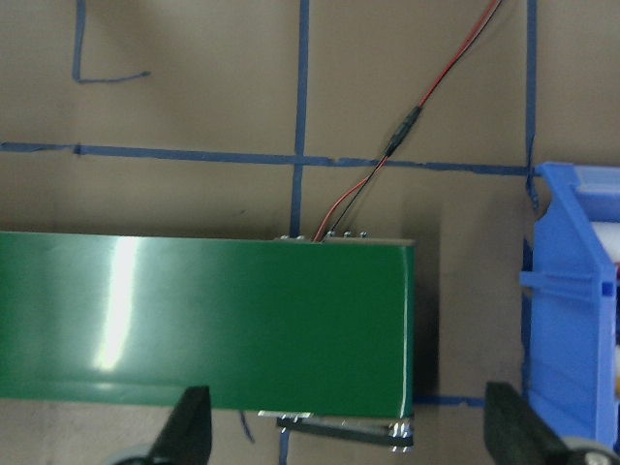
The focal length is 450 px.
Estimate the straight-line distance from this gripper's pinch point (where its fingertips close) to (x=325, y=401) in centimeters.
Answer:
23.9

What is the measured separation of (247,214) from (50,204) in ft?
0.680

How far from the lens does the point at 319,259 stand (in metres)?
0.387

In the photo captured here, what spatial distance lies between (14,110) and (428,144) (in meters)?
0.435

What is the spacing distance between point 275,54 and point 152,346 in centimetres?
30.9

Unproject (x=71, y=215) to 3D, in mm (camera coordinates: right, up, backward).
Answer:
(-251, 19, -469)

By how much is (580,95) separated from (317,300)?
0.340 metres

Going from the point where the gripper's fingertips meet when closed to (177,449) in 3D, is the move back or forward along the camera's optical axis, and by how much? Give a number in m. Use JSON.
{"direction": "back", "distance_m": 0.048}

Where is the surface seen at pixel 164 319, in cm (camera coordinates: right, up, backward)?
(-12.8, -7.4, -39.2)

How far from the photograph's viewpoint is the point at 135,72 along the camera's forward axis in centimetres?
46.9

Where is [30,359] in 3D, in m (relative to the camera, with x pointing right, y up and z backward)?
(-0.248, -0.111, -0.395)

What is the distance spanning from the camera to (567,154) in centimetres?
45.5

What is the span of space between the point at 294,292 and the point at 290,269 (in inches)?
0.77

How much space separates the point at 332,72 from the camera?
46.2 cm

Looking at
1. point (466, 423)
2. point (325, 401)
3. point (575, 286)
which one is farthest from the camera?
point (466, 423)

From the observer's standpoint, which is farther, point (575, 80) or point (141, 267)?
point (575, 80)

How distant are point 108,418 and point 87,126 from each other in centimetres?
30.5

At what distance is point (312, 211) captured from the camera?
1.514 feet

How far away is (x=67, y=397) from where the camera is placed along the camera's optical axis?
0.392m

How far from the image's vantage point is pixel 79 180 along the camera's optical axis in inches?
18.46

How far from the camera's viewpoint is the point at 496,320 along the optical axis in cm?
45.3

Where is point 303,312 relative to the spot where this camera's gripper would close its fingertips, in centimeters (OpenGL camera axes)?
(-1.9, -1.0, -22.7)

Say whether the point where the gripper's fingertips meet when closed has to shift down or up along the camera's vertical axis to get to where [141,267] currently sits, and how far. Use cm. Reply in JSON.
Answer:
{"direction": "up", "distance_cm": 2.8}

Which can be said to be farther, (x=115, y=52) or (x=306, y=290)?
(x=115, y=52)

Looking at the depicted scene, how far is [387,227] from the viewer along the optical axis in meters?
0.459

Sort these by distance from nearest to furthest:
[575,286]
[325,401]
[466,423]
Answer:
[575,286]
[325,401]
[466,423]
